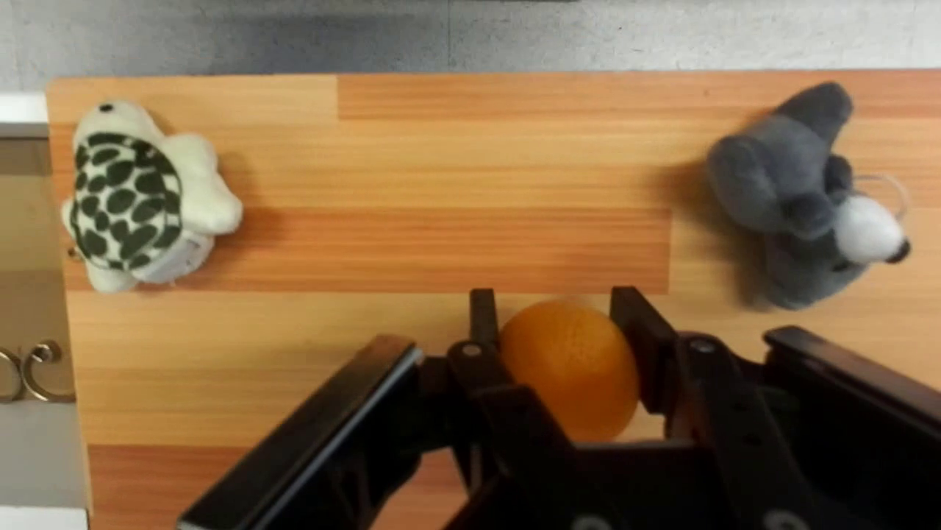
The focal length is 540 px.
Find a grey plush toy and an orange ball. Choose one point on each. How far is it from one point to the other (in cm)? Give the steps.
Grey plush toy: pixel (778, 176), depth ≈ 15.0 cm
Orange ball: pixel (573, 367), depth ≈ 14.5 cm
Gap in the image plane ≈ 7.8 cm
Depth gap = 15.0 - 14.5 = 0.5 cm
Distance = √(gap in the image plane² + depth gap²) = √(7.8² + 0.5²) = 7.8 cm
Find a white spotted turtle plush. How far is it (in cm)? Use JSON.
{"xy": [129, 199], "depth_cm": 16.9}
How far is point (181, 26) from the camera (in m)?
0.777
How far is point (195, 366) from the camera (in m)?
0.207
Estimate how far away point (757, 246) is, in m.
0.193
